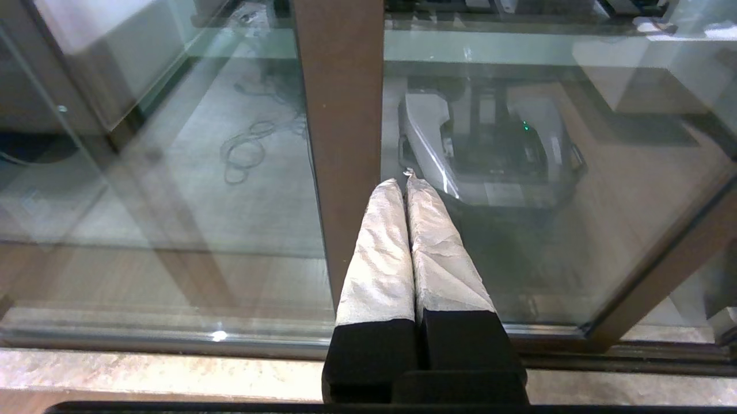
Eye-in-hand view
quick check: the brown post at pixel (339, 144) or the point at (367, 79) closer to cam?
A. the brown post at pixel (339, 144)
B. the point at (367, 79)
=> B
